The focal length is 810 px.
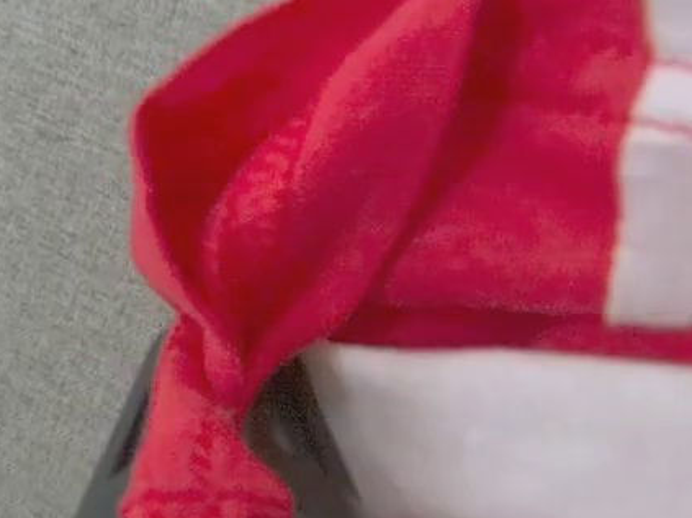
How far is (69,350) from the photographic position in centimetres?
14.7

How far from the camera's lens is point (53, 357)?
147 mm

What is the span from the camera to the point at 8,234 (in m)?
0.154

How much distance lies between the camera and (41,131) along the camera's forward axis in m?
0.156

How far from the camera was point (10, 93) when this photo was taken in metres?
0.160
